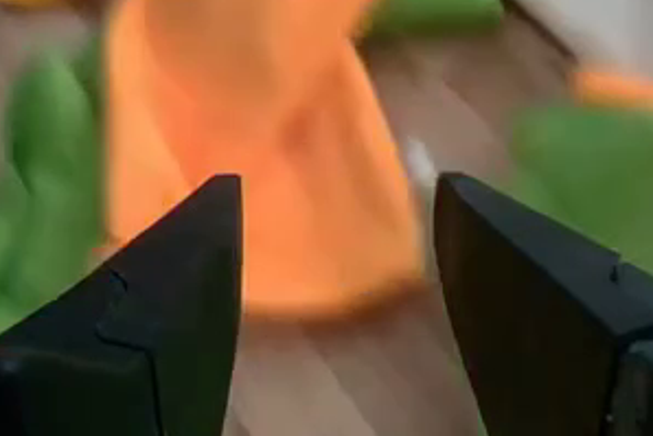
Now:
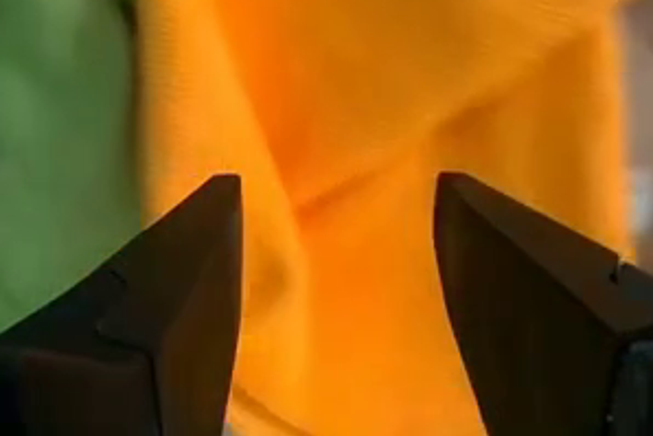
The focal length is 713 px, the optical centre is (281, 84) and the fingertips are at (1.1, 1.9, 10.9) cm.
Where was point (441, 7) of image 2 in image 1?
[255, 66]
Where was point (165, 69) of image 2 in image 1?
[121, 142]
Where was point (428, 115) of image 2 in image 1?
[266, 130]
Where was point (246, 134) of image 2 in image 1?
[172, 171]
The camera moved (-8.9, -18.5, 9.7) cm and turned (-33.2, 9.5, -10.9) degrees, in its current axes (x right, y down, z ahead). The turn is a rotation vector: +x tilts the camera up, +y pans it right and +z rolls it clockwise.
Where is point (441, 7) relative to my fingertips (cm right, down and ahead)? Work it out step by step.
In image 1: (255, 66)
Lens distortion: small
Corrected for the turn = (255, 66) rotated by (33.2, -9.5, 10.9) degrees = (164, -433)
Shift in y = -433 - 7 = -440 px
Pixels from centre = -433 - 84 = -517 px
Depth = (focal length * move down - pixels from centre * move ahead) / shift = (713 * (-18.5) - (-517) * 9.7) / (-440) = (-13190.5 - (-5014.9)) / (-440) = -8175.6 / (-440) = 18.6 cm
Right of the camera = (x - centre x) * depth / focal length = (441 - 281) * 18.6 / 713 = 4.2 cm
Down from the camera = (y - centre y) * depth / focal length = (7 - 84) * 18.6 / 713 = -2.0 cm
From the fingertips = (right, down, depth) - fingertips = (4.2, -2.0, 18.6) - (1.1, 1.9, 10.9) = (3.1, -3.9, 7.7) cm
Between the fingers? no
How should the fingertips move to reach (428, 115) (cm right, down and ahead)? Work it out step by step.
In image 1: (266, 130)
Lens distortion: small
Corrected for the turn = (266, 130) rotated by (33.2, -9.5, 10.9) degrees = (167, -339)
Shift in y = -339 - 115 = -454 px
Pixels from centre = -339 - 84 = -423 px
Depth = (focal length * move down - pixels from centre * move ahead) / shift = (713 * (-18.5) - (-423) * 9.7) / (-454) = (-13190.5 - (-4103.1)) / (-454) = -9087.4 / (-454) = 20.0 cm
Right of the camera = (x - centre x) * depth / focal length = (428 - 281) * 20.0 / 713 = 4.1 cm
Down from the camera = (y - centre y) * depth / focal length = (115 - 84) * 20.0 / 713 = 0.9 cm
From the fingertips = (right, down, depth) - fingertips = (4.1, 0.9, 20.0) - (1.1, 1.9, 10.9) = (3.0, -1.0, 9.1) cm
Between the fingers? no
